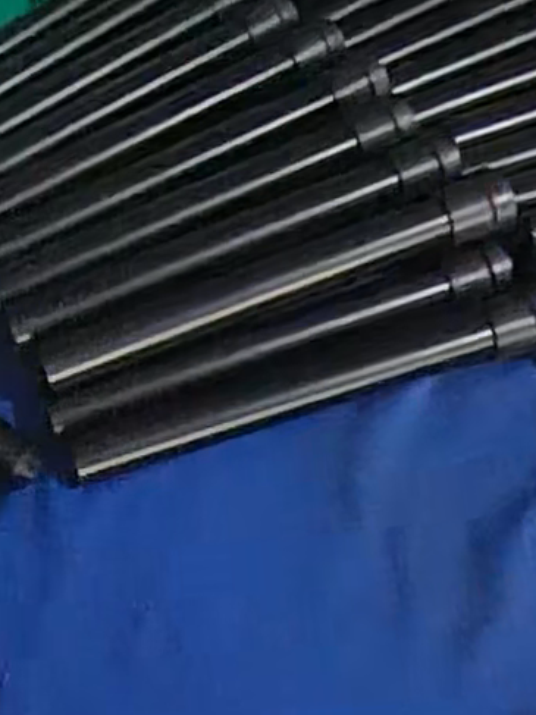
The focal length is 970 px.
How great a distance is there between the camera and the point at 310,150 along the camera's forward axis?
523 mm

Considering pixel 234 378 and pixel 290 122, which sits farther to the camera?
pixel 290 122

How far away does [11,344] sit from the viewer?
1.517 feet

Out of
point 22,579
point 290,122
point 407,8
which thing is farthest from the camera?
point 407,8

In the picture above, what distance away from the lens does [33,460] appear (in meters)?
0.45

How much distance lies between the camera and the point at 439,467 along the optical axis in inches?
18.30

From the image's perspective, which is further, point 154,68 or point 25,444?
point 154,68

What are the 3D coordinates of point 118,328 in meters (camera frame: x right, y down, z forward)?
(-0.072, -0.014, 0.459)

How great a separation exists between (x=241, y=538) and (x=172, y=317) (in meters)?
0.11

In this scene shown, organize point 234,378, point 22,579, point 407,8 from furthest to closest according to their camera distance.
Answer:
point 407,8 → point 234,378 → point 22,579

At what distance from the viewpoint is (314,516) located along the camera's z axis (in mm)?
449

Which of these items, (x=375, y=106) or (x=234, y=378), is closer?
(x=234, y=378)

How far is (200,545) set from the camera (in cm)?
43.7

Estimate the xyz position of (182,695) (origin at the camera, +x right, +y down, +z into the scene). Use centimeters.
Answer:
(-3.6, 13.9, 40.5)

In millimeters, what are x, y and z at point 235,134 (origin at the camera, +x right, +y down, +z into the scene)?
(-18, -122, 527)

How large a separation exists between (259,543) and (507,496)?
0.380ft

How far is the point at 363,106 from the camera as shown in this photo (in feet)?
1.78

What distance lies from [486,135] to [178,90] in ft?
0.56

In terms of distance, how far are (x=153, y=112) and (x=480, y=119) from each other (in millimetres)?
180

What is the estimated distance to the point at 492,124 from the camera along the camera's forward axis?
547mm

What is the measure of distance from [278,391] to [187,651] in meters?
0.13

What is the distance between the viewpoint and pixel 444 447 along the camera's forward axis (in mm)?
470
